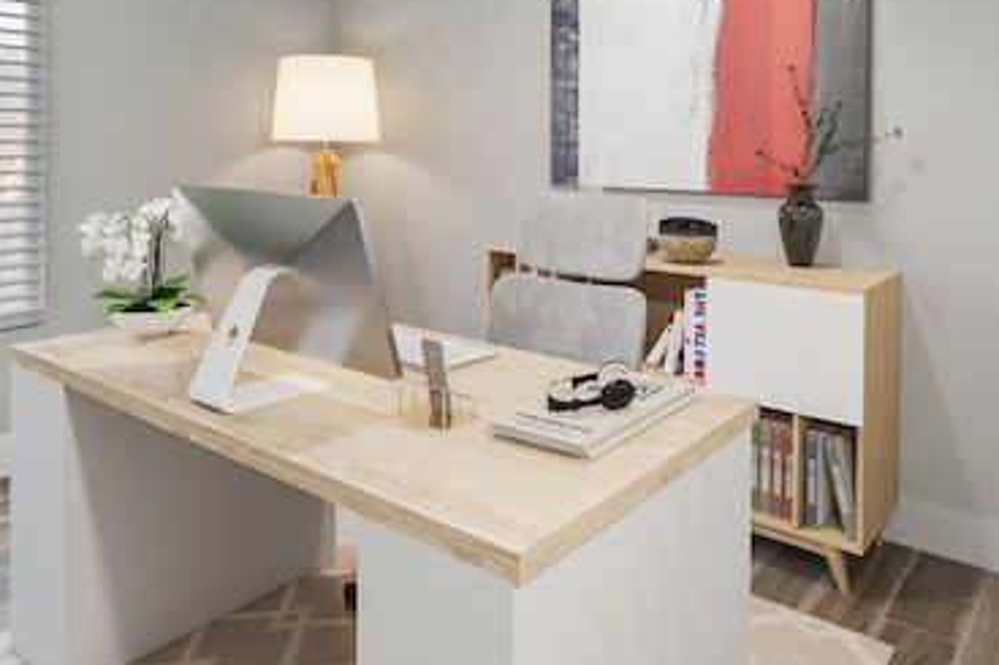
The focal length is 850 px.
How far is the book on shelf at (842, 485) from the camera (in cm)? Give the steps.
Edge pixels: (838, 432), (847, 537)
True span: about 30.0 cm
Span in pixels = sqrt((847 - 838)^2 + (537 - 432)^2) = 105 px
Distance from the camera = focal length * true span / span in pixels = 850 * 30.0 / 105 = 242.9 cm
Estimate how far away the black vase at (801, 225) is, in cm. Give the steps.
Edge pixels: (801, 182), (801, 267)
True span: about 26.3 cm
Span in pixels = 267 - 182 = 85 px
Distance from the camera = focal length * true span / span in pixels = 850 * 26.3 / 85 = 263.0 cm
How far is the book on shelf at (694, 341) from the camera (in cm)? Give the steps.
Edge pixels: (694, 287), (694, 381)
True span: about 29.4 cm
Span in pixels = 381 - 287 = 94 px
Distance from the camera = focal length * true span / span in pixels = 850 * 29.4 / 94 = 265.9 cm
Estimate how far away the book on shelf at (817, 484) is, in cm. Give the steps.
Edge pixels: (819, 427), (818, 528)
True span: about 29.3 cm
Span in pixels = sqrt((819 - 818)^2 + (528 - 427)^2) = 101 px
Distance from the camera = focal length * true span / span in pixels = 850 * 29.3 / 101 = 246.6 cm
